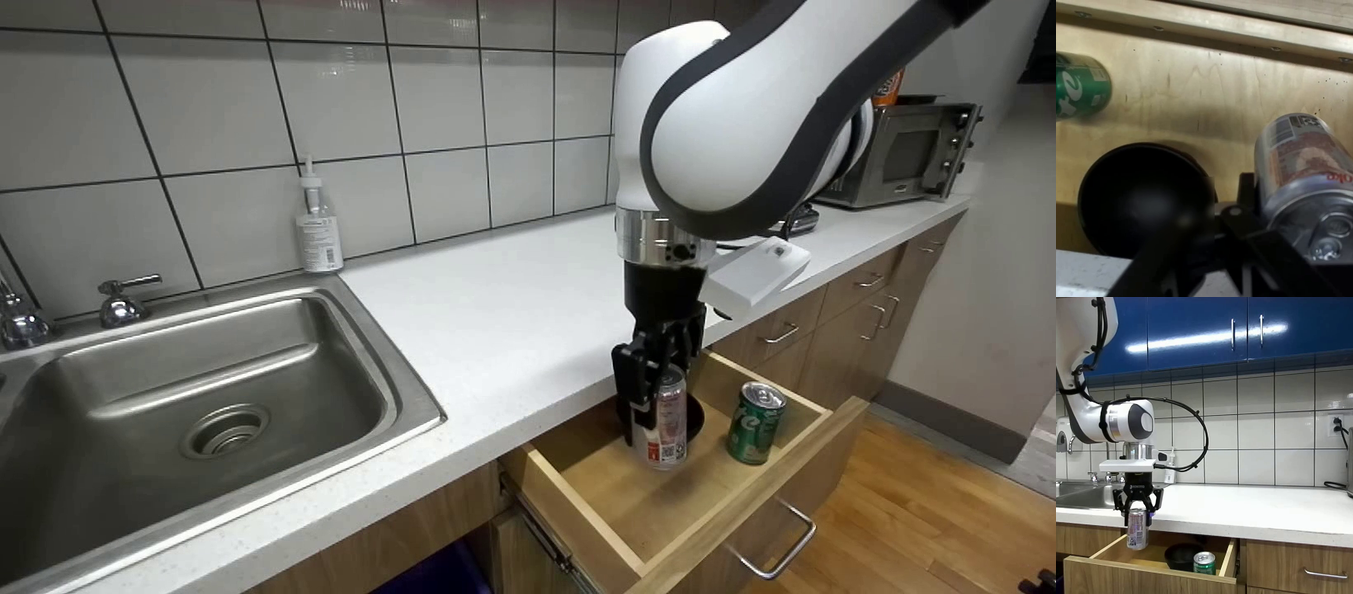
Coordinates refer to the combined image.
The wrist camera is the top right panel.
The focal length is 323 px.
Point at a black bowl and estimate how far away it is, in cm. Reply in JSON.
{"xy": [1142, 194], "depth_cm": 31.0}
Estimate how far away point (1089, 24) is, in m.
0.29
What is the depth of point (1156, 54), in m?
0.30
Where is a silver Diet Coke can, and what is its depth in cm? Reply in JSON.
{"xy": [1314, 158], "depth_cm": 14.5}
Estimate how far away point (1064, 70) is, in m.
0.23
